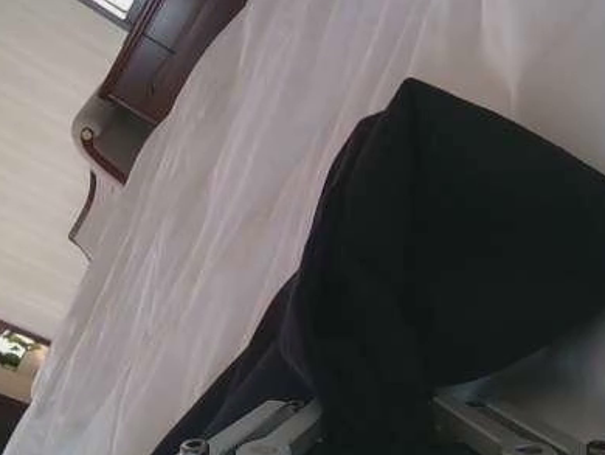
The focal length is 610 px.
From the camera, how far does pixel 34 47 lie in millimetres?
3504

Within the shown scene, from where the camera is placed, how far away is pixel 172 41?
302.6 cm

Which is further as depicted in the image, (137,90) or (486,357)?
(137,90)

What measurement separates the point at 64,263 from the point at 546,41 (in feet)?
14.37

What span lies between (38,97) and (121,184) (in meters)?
1.00

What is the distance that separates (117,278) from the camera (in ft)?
3.04

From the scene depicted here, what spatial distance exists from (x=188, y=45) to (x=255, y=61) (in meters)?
2.40

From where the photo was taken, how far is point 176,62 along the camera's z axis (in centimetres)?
308.2

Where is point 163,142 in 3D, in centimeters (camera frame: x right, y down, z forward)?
(-29.7, -18.3, 134.0)

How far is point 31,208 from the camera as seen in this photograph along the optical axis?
13.199 ft

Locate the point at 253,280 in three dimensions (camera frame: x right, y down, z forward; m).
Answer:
(-0.031, 0.034, 0.393)

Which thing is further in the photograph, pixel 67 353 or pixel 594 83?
pixel 67 353

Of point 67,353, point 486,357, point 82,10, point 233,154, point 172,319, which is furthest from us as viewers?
point 82,10

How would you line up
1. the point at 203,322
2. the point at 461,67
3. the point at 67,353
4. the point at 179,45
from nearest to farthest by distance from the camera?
1. the point at 461,67
2. the point at 203,322
3. the point at 67,353
4. the point at 179,45

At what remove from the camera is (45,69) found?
3.57 m

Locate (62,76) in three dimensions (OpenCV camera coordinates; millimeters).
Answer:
(-1362, -857, 3593)

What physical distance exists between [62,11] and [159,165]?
2.67 m

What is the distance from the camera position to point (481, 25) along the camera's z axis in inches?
10.83

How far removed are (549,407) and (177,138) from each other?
3.163ft

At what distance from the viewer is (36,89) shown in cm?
362.4

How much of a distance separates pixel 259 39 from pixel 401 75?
553 millimetres

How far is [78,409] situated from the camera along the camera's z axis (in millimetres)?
620

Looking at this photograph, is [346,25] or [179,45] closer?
[346,25]
